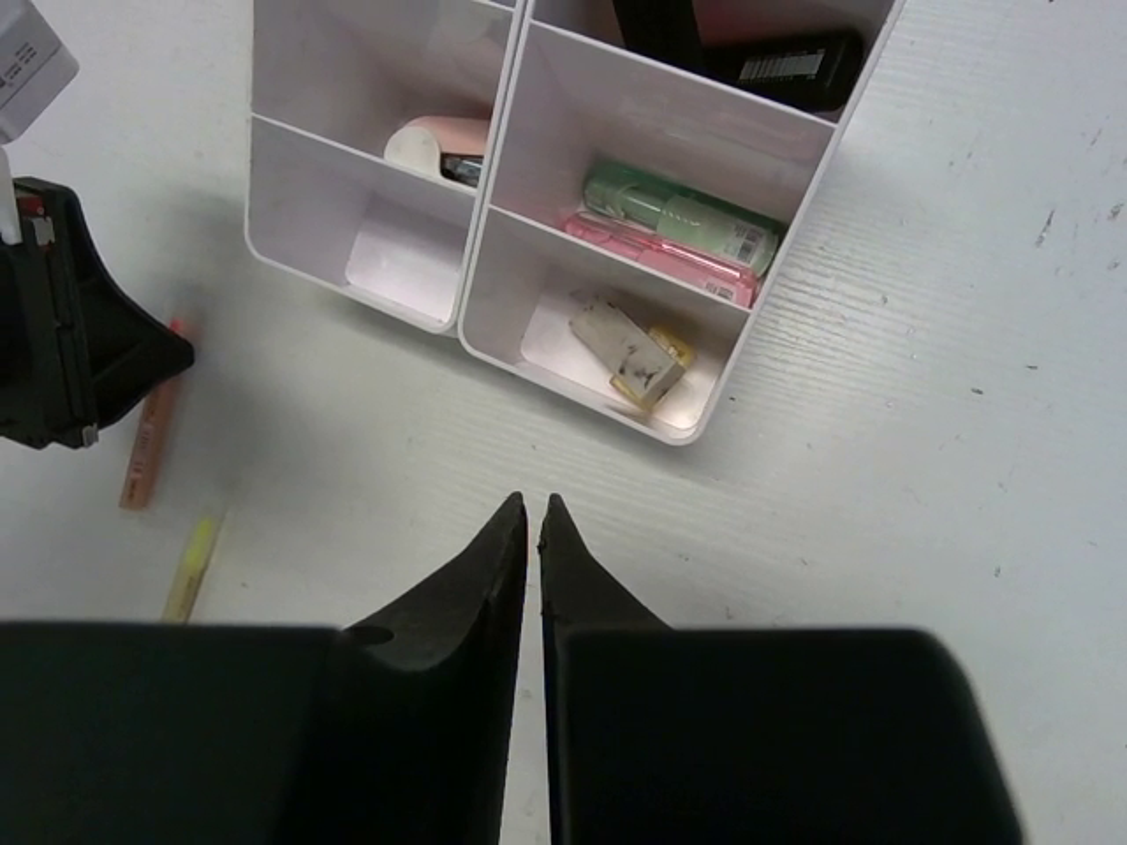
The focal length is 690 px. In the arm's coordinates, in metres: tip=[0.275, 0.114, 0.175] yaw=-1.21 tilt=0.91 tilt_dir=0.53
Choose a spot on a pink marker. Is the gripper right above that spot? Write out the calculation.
Pink marker: at (733, 282)
Where the gripper would land: (631, 473)
Offset right in the image ≈ 0.044 m
Offset up in the image ≈ 0.077 m
Image right, in the arm's axes = (cos(yaw), sin(yaw)) = (cos(-1.21), sin(-1.21)) = (0.353, -0.936)
Image up, in the arm's axes = (-sin(yaw), cos(yaw)) = (0.936, 0.353)
Move = offset right × image right + offset up × image up = 0.044 × (0.353, -0.936) + 0.077 × (0.936, 0.353) = (0.088, -0.014) m
Goal = tip + move = (0.275, 0.114) + (0.088, -0.014) = (0.363, 0.100) m
Length of the move = √(0.088² + (-0.014)²) = 0.089 m
Lined up (within 0.02 m)? 0.089 ≥ 0.02, so no
